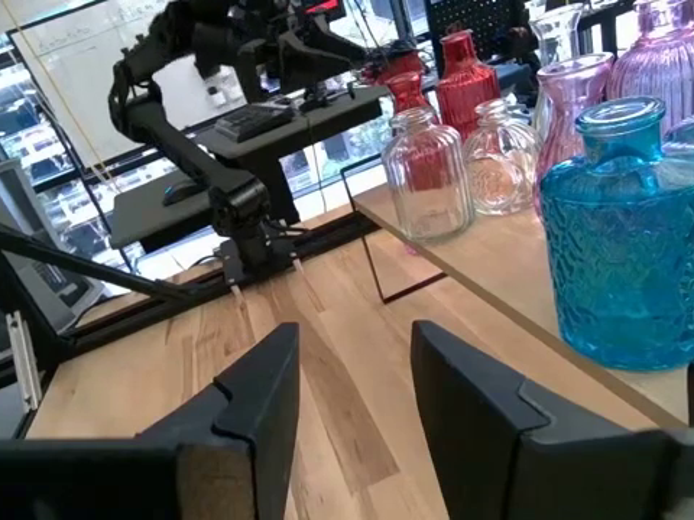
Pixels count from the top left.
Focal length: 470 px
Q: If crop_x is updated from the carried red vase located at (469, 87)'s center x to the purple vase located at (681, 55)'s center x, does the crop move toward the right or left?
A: right
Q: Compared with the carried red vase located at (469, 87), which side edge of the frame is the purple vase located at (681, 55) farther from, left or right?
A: left
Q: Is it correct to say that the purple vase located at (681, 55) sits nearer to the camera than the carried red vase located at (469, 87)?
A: yes
